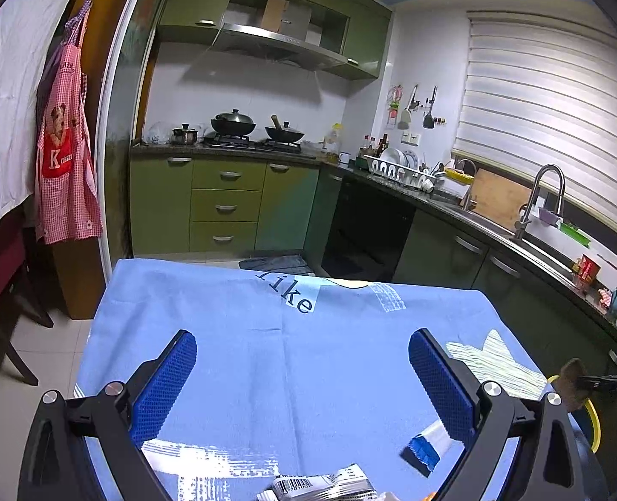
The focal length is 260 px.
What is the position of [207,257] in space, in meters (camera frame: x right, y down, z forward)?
(-0.678, 0.045, 1.679)

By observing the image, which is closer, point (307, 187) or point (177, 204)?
point (177, 204)

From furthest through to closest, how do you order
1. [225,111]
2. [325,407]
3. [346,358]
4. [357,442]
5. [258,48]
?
1. [225,111]
2. [258,48]
3. [346,358]
4. [325,407]
5. [357,442]

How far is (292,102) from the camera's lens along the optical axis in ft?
6.395

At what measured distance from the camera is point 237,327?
0.891 ft

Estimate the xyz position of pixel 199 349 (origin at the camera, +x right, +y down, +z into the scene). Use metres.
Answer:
(-0.108, 0.098, 0.231)

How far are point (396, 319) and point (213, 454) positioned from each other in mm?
282

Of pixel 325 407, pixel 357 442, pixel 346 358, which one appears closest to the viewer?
pixel 357 442

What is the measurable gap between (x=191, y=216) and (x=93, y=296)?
2.565 ft

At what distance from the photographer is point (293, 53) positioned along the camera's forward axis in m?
1.500

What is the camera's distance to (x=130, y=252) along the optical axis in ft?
4.637

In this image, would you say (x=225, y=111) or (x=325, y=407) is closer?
(x=325, y=407)

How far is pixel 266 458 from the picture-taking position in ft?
0.486

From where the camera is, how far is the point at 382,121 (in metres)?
1.899

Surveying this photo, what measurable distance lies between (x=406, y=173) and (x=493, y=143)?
63.6 centimetres

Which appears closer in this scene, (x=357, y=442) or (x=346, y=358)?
(x=357, y=442)

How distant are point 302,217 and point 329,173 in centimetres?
38.1

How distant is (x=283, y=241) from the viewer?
6.263 ft

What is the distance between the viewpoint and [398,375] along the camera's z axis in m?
0.251

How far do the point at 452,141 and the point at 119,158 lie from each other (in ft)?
6.470

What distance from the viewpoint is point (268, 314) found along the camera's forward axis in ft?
0.989

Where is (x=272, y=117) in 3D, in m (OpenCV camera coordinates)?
(-0.221, -0.861, 1.526)

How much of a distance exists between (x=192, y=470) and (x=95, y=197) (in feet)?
3.234
